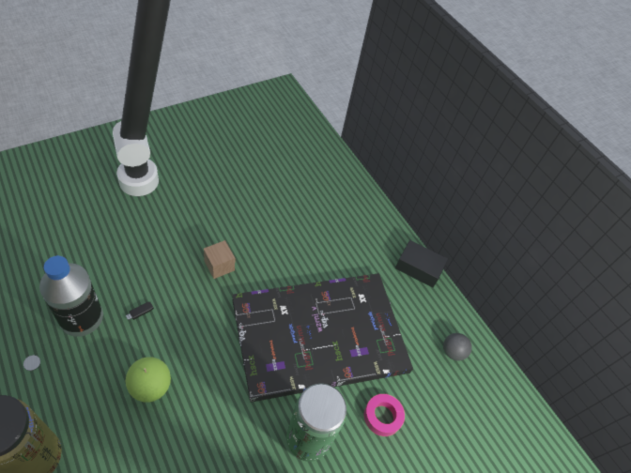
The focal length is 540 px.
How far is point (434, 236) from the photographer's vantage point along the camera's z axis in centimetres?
129.9

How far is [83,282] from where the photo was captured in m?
0.730

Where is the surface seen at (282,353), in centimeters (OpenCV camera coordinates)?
(-5.0, 17.6, 81.1)

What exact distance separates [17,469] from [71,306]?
21.1cm

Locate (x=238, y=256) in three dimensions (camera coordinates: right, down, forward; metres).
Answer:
(-0.131, 0.035, 0.921)

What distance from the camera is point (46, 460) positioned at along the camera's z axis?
25.72 inches

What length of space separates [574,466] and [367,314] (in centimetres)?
35.9

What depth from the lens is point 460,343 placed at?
83.6cm

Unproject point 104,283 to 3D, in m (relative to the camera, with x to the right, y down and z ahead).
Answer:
(-0.341, 0.077, 0.857)

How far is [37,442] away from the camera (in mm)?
613

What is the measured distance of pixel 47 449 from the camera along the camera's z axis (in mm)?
647

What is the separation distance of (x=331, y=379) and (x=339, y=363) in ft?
0.092

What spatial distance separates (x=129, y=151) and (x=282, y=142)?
1.070 ft

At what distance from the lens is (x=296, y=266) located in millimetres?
926

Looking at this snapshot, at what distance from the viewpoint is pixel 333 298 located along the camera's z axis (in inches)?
34.53

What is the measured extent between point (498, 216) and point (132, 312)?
711 mm

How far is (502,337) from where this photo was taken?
3.951 ft
